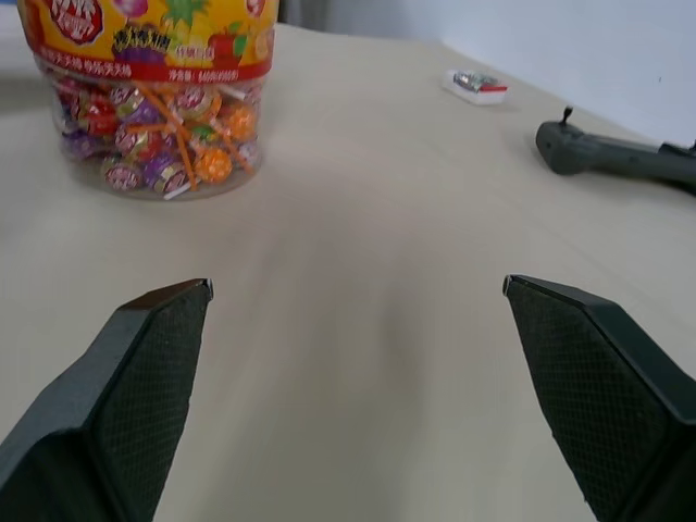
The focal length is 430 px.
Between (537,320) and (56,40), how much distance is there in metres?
0.249

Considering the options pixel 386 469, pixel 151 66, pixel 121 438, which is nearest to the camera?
pixel 121 438

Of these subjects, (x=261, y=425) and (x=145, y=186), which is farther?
(x=145, y=186)

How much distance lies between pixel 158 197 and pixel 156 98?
0.060 metres

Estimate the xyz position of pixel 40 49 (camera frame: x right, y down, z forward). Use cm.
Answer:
(-15.3, -10.8, 21.6)

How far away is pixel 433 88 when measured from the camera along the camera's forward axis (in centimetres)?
57.2

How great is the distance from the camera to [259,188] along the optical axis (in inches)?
11.46

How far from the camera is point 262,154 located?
325 mm

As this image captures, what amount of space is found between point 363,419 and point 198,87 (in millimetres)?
188

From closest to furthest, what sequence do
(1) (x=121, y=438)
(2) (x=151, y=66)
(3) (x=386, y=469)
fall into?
(1) (x=121, y=438) → (3) (x=386, y=469) → (2) (x=151, y=66)

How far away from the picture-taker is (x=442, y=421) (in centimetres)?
17.0

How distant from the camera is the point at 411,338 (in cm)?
20.2

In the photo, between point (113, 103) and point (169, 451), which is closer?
point (169, 451)

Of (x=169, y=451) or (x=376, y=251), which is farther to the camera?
(x=376, y=251)

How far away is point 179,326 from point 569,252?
286 millimetres

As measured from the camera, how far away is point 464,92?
0.553m

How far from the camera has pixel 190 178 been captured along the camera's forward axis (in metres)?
0.257

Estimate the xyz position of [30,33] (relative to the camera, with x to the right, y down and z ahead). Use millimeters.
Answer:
(-157, -115, 214)

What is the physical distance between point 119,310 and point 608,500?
85mm

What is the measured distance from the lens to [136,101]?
229 mm

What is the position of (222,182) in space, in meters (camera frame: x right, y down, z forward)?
(-0.075, -0.049, 0.269)

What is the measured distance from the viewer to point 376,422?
16.7 cm

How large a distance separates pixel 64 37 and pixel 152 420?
218mm
